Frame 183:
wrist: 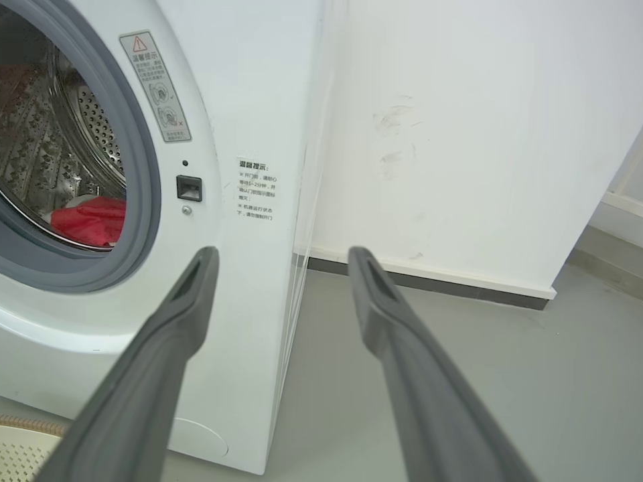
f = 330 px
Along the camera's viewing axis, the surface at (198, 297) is 8 cm out.
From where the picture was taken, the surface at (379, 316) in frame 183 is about 9 cm away.
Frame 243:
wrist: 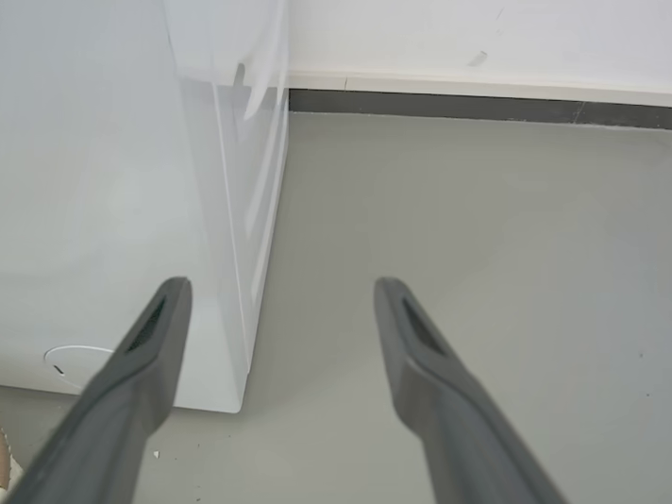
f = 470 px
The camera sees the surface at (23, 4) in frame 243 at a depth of 16 cm.
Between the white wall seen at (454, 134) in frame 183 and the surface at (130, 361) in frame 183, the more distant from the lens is the white wall seen at (454, 134) in frame 183.
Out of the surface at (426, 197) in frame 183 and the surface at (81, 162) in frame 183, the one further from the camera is the surface at (426, 197) in frame 183.
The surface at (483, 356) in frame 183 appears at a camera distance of 83 cm.
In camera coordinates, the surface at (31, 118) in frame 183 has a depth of 55 cm.
